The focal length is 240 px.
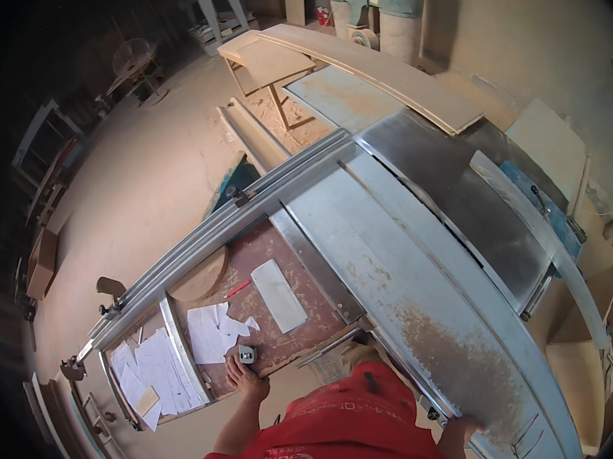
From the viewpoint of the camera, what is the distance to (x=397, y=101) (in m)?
0.924

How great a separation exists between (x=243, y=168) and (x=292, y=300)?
0.989 m

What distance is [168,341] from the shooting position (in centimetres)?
73.5

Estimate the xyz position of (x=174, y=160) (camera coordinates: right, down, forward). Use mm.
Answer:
(-1555, -793, 2370)

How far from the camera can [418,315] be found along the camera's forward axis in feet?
1.935

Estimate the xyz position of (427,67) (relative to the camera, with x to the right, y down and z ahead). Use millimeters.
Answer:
(1444, -1991, 2098)

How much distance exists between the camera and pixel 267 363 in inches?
25.50

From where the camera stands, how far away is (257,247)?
0.818m

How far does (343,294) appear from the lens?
0.669m

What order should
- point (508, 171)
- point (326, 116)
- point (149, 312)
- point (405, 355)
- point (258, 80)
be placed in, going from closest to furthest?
point (405, 355) < point (508, 171) < point (149, 312) < point (326, 116) < point (258, 80)

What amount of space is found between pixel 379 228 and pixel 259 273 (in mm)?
421

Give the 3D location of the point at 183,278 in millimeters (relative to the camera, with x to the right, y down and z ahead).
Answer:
(-467, 185, 794)

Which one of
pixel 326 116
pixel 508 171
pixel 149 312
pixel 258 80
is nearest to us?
pixel 508 171

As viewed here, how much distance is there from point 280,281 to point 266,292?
5.7 cm

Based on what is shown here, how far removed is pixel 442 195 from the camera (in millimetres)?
705

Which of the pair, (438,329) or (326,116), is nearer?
(438,329)

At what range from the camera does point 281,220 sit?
0.791 metres

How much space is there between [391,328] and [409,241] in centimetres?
27.0

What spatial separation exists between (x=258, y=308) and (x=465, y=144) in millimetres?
1018

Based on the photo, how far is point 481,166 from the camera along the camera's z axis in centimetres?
66.8

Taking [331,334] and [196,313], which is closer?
[331,334]

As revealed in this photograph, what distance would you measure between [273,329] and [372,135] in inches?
32.03

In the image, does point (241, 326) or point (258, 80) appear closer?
point (241, 326)
